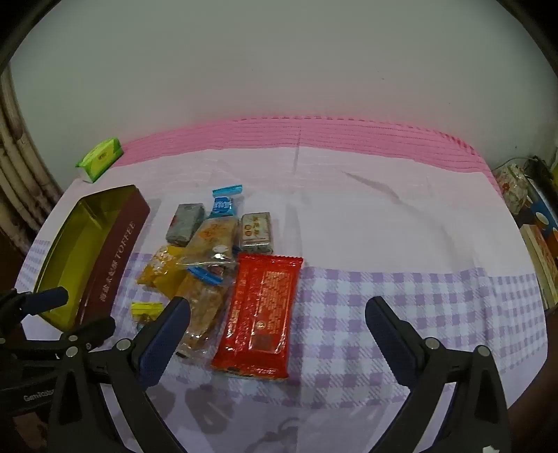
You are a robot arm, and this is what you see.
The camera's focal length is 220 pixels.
Operator: Which is nearer to us in this shot, pixel (x=315, y=286) or pixel (x=455, y=188)?
Robot: pixel (x=315, y=286)
Operator: Of the two, pixel (x=425, y=192) and pixel (x=210, y=242), which one is farther back?
Robot: pixel (x=425, y=192)
Operator: Which one is less deep in the scene, pixel (x=339, y=251) or pixel (x=163, y=283)?
Robot: pixel (x=163, y=283)
Operator: How far are pixel (x=425, y=192) and pixel (x=163, y=283) from each other?
Robot: 37.8 cm
Operator: Please report the distance between the lens and pixel (x=360, y=253).
Robot: 22.3 cm
Operator: Using depth, how far is pixel (x=210, y=242) from pixel (x=315, y=286)?
Robot: 10.9 cm
